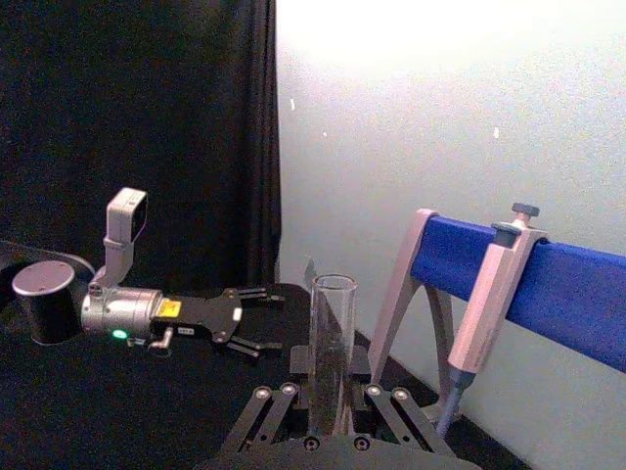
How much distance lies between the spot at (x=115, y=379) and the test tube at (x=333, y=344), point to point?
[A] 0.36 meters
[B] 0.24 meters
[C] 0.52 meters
C
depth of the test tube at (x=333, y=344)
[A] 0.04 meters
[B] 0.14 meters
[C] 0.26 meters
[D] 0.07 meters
B
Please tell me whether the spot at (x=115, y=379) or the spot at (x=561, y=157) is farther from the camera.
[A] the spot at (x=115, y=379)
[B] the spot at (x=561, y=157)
A
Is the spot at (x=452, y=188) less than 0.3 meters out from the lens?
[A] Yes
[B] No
B
